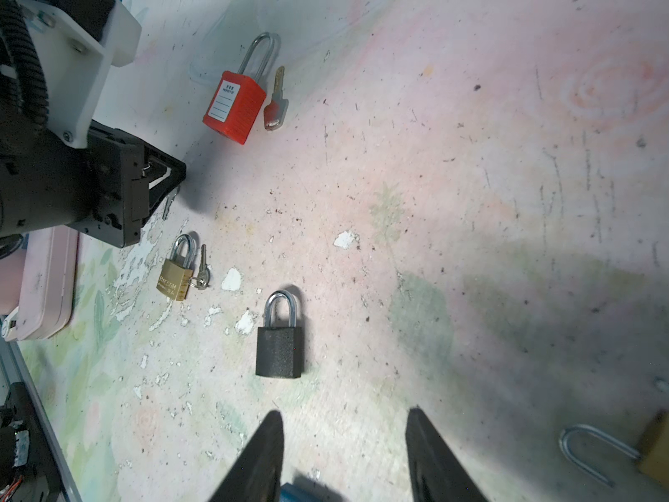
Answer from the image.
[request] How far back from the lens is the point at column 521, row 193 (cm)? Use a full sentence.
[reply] The camera is separated from the point at column 521, row 193 by 13.2 cm.
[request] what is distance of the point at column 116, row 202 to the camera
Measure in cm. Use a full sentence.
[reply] The point at column 116, row 202 sits 18.8 cm from the camera.
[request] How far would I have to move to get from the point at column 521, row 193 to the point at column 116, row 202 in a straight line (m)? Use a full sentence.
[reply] Taking depth into account, the point at column 521, row 193 and the point at column 116, row 202 are 0.236 m apart.
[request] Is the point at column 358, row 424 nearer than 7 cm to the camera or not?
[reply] no
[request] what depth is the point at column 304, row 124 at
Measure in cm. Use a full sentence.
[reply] The z-distance from the camera to the point at column 304, row 124 is 21.5 cm.
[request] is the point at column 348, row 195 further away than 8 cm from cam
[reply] yes
